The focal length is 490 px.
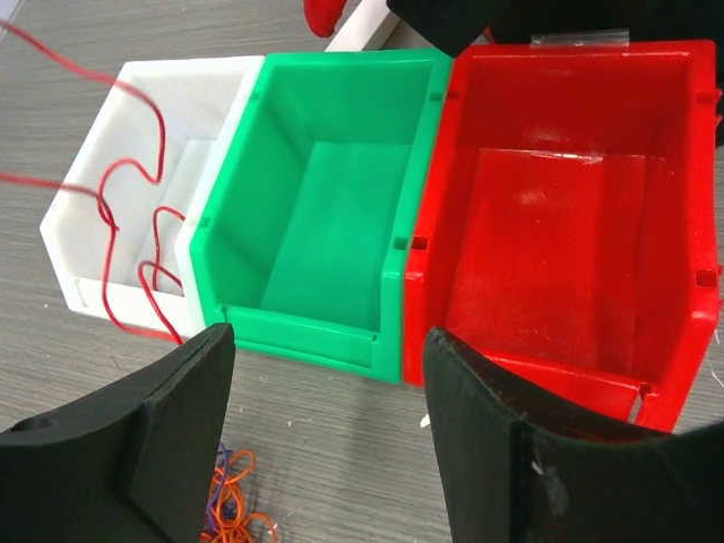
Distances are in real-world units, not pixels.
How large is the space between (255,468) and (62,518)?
245 millimetres

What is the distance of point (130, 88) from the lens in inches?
13.59

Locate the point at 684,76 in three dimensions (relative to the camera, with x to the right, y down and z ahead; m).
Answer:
(0.153, -0.093, 0.241)

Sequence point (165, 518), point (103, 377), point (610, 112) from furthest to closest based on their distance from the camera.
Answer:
1. point (103, 377)
2. point (610, 112)
3. point (165, 518)

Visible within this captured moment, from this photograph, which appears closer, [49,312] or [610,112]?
[610,112]

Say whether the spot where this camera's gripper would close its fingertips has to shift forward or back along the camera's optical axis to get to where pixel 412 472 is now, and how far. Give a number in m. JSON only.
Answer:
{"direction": "forward", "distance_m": 0.115}

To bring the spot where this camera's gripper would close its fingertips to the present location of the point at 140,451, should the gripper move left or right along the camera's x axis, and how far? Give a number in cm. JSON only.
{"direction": "left", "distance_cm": 2.4}

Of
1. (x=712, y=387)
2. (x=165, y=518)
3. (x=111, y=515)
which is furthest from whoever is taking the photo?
(x=712, y=387)

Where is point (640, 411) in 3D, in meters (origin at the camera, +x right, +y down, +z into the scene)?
(0.119, 0.060, 0.214)

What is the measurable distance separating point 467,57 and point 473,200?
0.286ft

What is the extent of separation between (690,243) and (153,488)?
0.210 meters

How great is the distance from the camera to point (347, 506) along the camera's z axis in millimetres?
264

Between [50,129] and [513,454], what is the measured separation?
547 millimetres

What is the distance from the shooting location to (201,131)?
39.4 cm

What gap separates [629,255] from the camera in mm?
280

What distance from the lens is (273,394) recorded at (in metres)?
0.301

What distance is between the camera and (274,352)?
27.7 cm

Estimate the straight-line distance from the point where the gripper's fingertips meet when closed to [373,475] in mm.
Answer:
151

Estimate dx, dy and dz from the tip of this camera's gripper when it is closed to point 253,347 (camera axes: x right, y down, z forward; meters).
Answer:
(-0.051, 0.024, 0.132)

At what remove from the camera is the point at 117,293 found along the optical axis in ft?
1.014

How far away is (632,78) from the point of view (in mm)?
255

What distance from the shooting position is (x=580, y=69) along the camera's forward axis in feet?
0.844

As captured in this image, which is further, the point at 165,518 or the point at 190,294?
the point at 190,294

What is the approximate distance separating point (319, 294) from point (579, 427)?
0.830 feet

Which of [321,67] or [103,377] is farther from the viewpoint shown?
[103,377]

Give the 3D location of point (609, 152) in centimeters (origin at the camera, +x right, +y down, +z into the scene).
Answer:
(14.9, -7.2, 30.5)

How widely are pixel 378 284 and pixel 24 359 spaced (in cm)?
28.4
